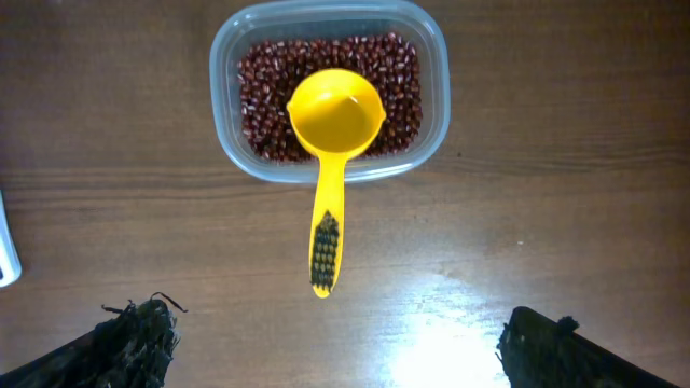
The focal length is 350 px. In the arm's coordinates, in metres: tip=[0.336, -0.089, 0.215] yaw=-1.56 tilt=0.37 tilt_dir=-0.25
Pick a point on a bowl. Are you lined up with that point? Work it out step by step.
Bowl: pixel (309, 19)
Where the gripper would land: (324, 241)
Error right in the picture ≈ -0.008 m
Error up in the picture ≈ 0.142 m
Picture right, in the arm's axes = (cos(yaw), sin(yaw)) = (cos(-1.56), sin(-1.56)) = (0.011, -1.000)
Picture up, in the arm's axes = (-sin(yaw), cos(yaw)) = (1.000, 0.011)
Move = error right × picture right + error up × picture up = -0.008 × (0.011, -1.000) + 0.142 × (1.000, 0.011) = (0.142, 0.010) m
Target = tip + move = (0.336, -0.089) + (0.142, 0.010) = (0.478, -0.079) m
Length of the move = √(0.142² + 0.010²) = 0.142 m
Lined up (within 0.02 m)? 0.142 ≥ 0.02, so no
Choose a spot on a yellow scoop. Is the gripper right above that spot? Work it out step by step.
Yellow scoop: pixel (336, 111)
Where the gripper would land: (324, 241)
Error right in the picture ≈ 0.011 m
Error up in the picture ≈ 0.082 m
Picture right, in the arm's axes = (cos(yaw), sin(yaw)) = (cos(-1.56), sin(-1.56)) = (0.011, -1.000)
Picture up, in the arm's axes = (-sin(yaw), cos(yaw)) = (1.000, 0.011)
Move = error right × picture right + error up × picture up = 0.011 × (0.011, -1.000) + 0.082 × (1.000, 0.011) = (0.082, -0.010) m
Target = tip + move = (0.336, -0.089) + (0.082, -0.010) = (0.418, -0.099) m
Length of the move = √(0.082² + (-0.010)²) = 0.083 m
Lined up (within 0.02 m)? 0.083 ≥ 0.02, so no
